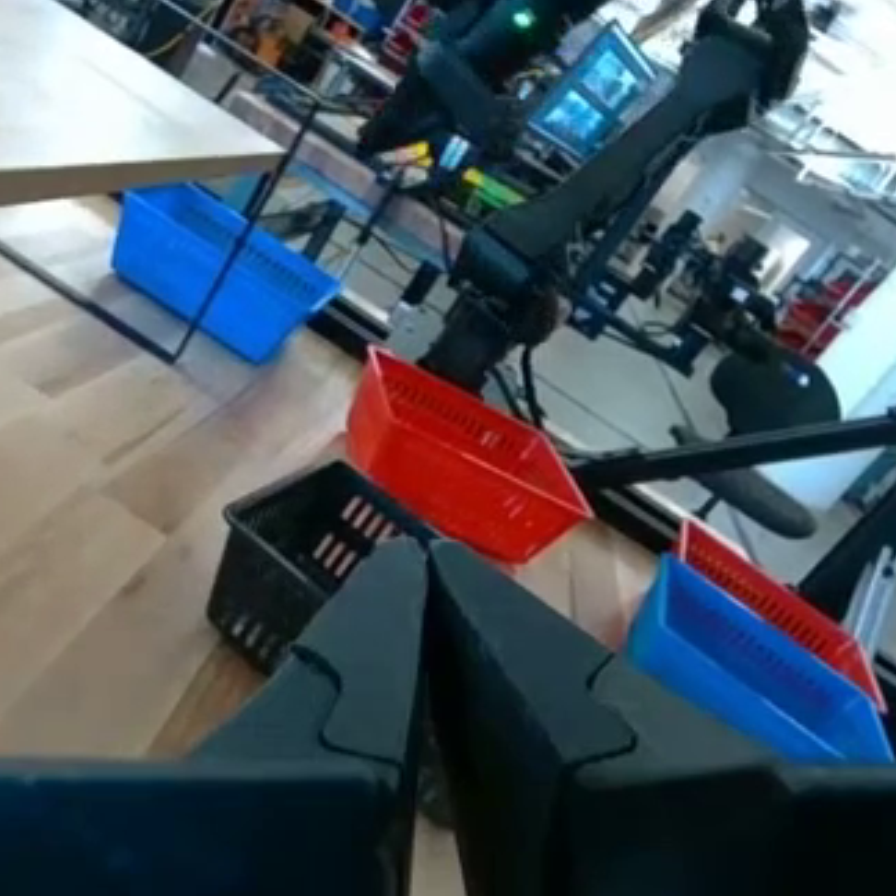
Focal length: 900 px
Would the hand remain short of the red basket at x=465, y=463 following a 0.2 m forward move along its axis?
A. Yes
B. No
A

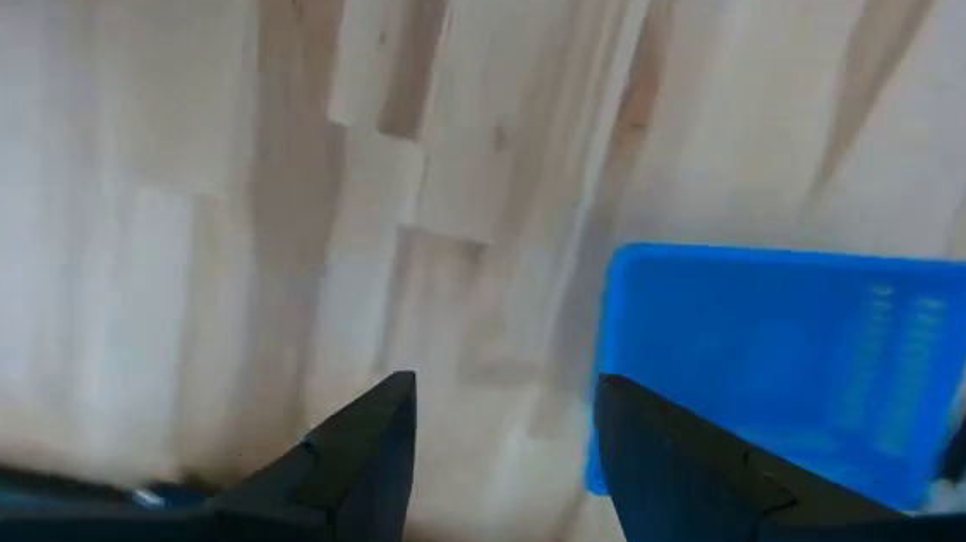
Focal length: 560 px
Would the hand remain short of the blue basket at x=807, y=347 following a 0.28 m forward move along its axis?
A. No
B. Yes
A

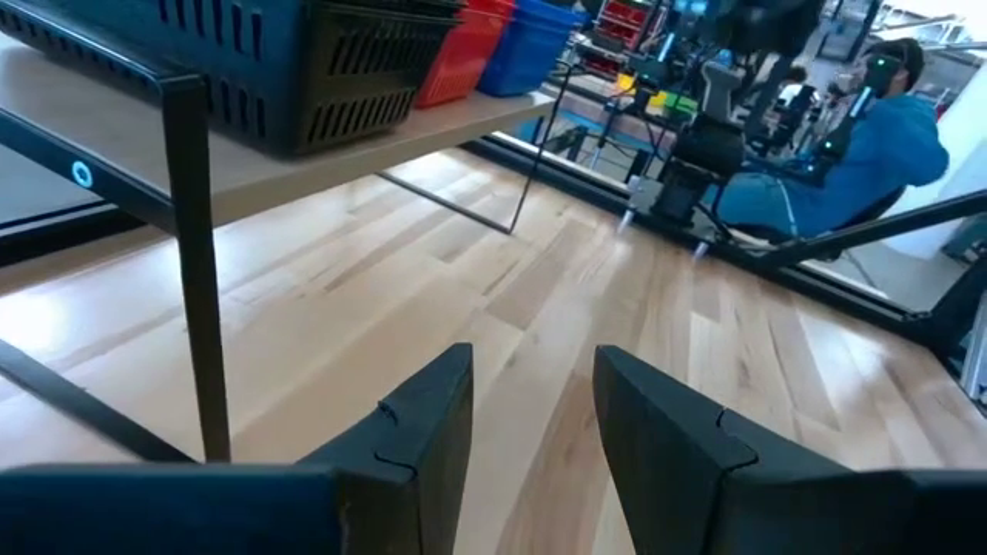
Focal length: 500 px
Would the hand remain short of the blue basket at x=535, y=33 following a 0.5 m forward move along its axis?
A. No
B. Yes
A

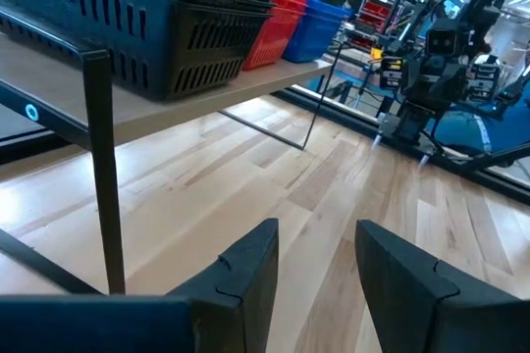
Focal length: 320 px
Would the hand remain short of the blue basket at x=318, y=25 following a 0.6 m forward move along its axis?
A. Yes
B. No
B

